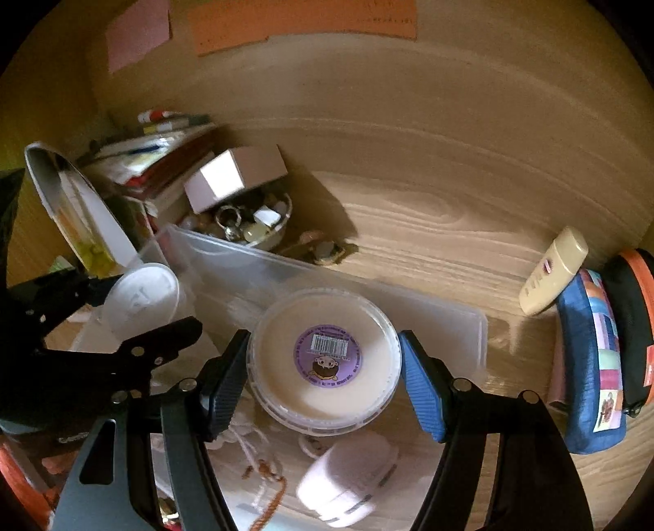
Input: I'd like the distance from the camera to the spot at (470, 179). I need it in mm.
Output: 182 mm.
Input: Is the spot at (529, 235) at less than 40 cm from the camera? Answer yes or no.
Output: Yes.
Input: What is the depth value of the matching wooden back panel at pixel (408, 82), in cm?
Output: 14.2 cm.
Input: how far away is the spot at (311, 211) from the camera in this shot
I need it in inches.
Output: 10.5 in.
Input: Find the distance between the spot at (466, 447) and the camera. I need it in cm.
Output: 4.6 cm.
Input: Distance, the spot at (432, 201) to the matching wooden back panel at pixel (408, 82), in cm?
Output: 11.0 cm.
